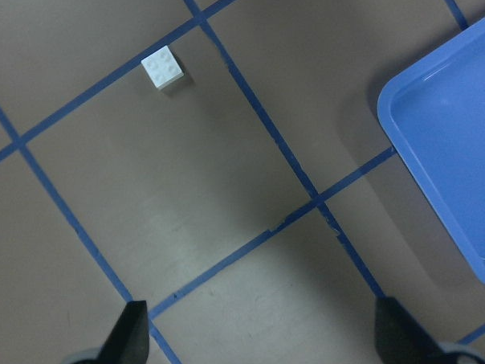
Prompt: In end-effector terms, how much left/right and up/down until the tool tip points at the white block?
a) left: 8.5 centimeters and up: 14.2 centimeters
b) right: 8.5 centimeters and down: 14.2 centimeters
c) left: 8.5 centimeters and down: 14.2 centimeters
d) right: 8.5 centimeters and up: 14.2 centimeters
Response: a)

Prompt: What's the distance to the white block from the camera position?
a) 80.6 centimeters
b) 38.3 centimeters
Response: b)

